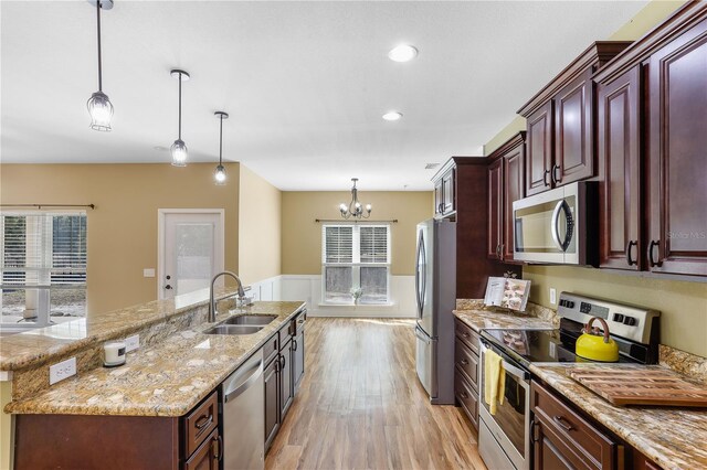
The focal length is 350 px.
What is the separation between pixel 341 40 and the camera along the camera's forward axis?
201 centimetres

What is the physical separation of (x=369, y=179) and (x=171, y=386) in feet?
16.5

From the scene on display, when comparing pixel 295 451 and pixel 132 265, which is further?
pixel 132 265

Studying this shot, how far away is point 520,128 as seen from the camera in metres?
3.15

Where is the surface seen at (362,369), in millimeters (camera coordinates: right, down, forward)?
(115, 1644, 4273)

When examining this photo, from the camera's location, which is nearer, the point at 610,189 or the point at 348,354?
the point at 610,189

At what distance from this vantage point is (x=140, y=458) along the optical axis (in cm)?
133

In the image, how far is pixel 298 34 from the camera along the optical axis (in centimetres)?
196

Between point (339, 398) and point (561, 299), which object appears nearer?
point (561, 299)

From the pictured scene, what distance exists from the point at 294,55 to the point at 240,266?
342 cm

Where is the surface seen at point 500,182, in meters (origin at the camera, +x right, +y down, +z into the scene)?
(1.33, -0.47, 3.14)

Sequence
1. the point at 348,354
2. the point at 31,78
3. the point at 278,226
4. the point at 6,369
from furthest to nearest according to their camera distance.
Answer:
the point at 278,226 > the point at 348,354 > the point at 31,78 > the point at 6,369

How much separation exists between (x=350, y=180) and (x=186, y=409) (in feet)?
17.1

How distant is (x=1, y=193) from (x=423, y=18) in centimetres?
633

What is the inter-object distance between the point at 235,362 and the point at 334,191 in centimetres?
577

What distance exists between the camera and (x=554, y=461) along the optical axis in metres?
1.58

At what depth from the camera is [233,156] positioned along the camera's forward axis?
4.57m

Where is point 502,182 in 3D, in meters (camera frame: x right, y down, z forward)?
(1.33, -0.47, 3.12)

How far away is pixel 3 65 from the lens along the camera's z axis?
2.30m

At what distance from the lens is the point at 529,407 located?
1788 millimetres

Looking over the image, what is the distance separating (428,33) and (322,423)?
3.00 meters

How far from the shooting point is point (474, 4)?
1.71 meters

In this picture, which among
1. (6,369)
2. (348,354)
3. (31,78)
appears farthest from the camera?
(348,354)
